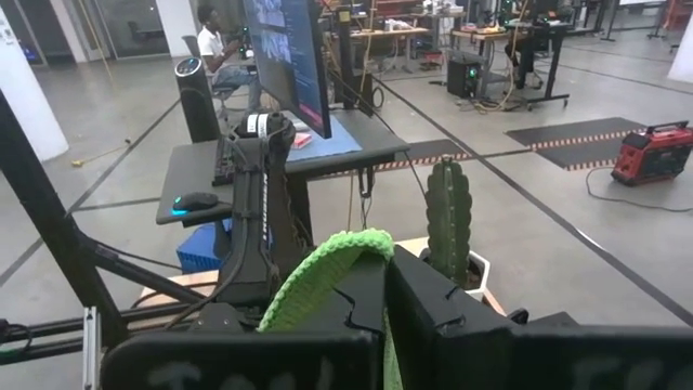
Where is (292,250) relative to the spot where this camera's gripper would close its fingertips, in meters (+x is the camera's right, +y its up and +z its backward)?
(-0.109, -0.079, -0.529)

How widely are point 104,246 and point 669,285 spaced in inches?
103.37

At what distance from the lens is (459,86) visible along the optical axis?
536.9 centimetres

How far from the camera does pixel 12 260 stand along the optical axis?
2313mm

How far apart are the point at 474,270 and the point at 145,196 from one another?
314.7 centimetres

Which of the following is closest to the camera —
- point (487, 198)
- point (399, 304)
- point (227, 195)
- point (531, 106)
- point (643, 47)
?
point (399, 304)

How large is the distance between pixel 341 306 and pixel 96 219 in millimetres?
3362

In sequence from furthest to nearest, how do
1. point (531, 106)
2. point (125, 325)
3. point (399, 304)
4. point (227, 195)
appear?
point (531, 106)
point (227, 195)
point (125, 325)
point (399, 304)

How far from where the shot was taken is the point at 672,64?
512.0cm

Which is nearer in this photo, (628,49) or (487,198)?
(487,198)

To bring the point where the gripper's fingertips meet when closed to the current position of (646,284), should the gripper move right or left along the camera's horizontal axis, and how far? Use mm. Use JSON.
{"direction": "right", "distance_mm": 1681}

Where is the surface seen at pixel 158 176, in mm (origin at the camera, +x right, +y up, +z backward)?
(-1842, 204, -3411)

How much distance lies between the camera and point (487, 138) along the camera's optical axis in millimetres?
3925

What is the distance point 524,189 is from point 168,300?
114.52 inches

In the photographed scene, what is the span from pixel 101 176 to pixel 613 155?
4998 millimetres

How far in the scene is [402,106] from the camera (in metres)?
5.188

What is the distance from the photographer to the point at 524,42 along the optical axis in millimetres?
4817

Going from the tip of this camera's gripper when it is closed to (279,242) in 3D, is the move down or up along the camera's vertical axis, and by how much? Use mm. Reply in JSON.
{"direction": "down", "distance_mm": 60}

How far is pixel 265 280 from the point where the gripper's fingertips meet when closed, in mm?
333

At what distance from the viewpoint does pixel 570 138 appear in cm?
376.9

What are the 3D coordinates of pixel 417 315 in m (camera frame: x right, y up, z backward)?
(0.014, -0.024, -0.071)

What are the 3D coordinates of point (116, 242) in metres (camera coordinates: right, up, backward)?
(-1.650, -0.323, -2.489)

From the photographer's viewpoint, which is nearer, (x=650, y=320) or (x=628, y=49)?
(x=650, y=320)

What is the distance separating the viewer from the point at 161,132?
4560 millimetres

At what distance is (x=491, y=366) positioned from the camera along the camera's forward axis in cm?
4.3

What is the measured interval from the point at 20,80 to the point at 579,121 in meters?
6.117

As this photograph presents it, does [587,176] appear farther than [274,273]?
Yes
